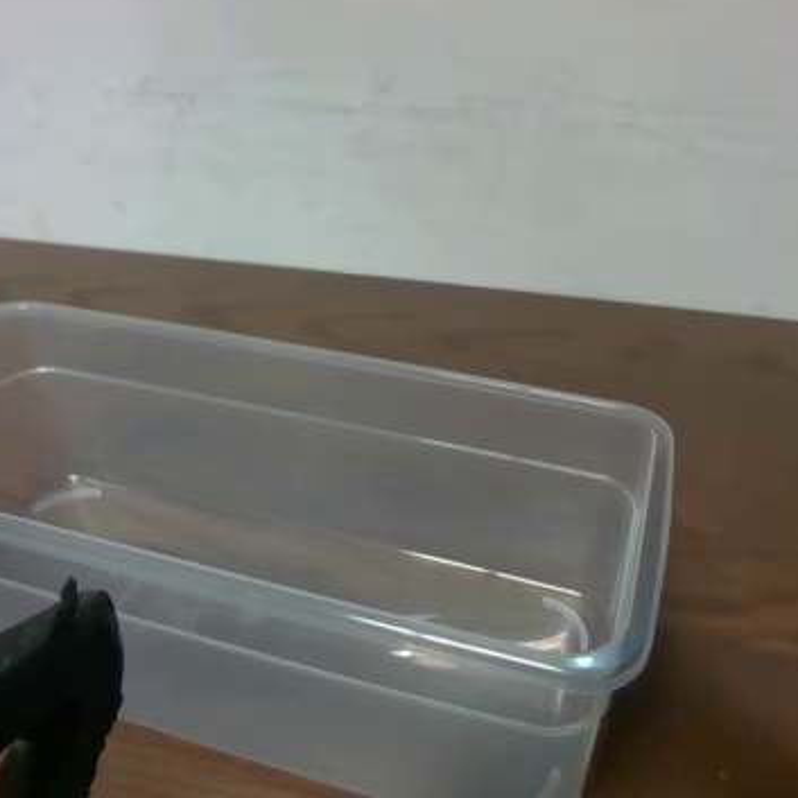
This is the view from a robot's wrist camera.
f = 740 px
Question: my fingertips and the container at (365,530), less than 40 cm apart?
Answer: yes

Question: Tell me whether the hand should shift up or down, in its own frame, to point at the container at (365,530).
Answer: down

